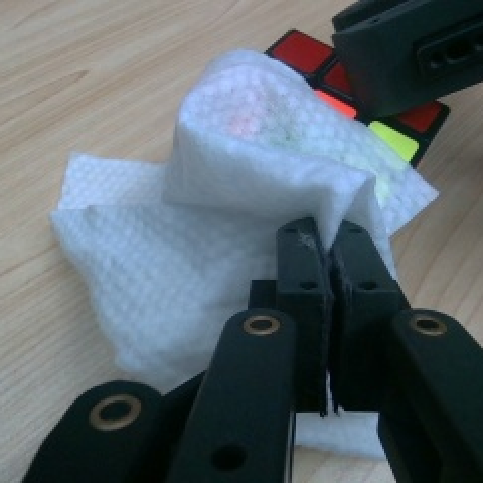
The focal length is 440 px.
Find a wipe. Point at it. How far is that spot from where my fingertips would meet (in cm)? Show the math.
Where the fingertips would meet: pixel (315, 271), depth ≈ 11.4 cm
Wipe: pixel (147, 266), depth ≈ 12.2 cm
Ahead = object depth - fingertip depth = 12.2 - 11.4 = 0.8 cm
Right of the fingertips ≈ -4.6 cm
Down from the fingertips ≈ -0.1 cm
Total distance = √(ahead² + right² + down²) = √(0.8² + (-4.6)² + (-0.1)²) = 4.7 cm
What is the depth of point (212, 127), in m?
0.099
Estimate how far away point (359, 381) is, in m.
0.071
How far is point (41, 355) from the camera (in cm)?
13.4
